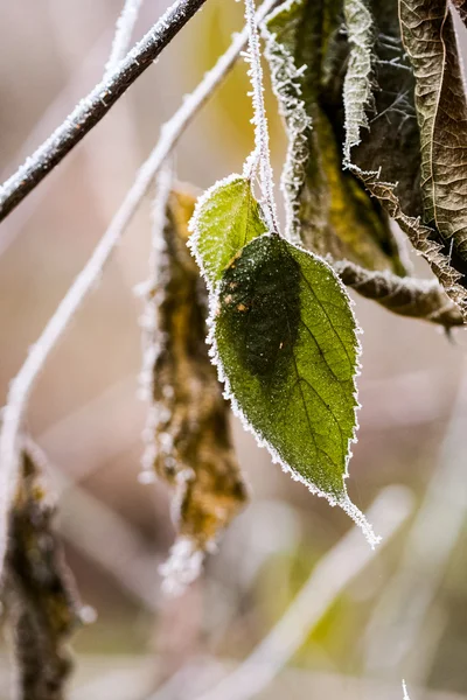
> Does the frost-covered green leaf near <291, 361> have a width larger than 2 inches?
nope
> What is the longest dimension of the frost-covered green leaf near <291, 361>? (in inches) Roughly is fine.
close to 2 inches
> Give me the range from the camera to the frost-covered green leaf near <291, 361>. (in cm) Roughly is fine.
18 centimetres or so.
